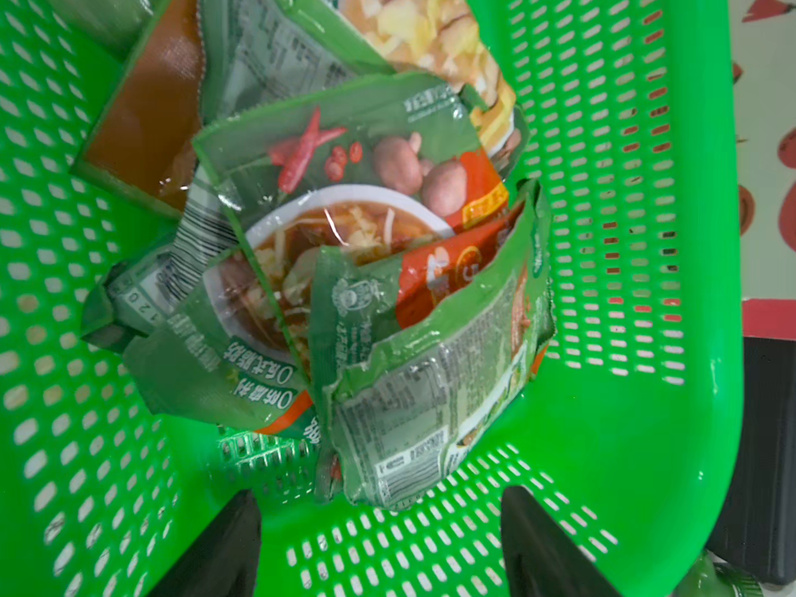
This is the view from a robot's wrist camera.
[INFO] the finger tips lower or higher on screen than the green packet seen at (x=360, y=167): lower
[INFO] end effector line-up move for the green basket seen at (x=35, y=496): 0.075m left / 0.016m up
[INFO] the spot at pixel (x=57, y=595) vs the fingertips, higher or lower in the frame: lower
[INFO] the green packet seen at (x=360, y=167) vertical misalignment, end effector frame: 0.070m up
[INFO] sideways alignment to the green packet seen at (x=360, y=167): 0.006m left
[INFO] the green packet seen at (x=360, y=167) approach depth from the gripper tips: 0.055m
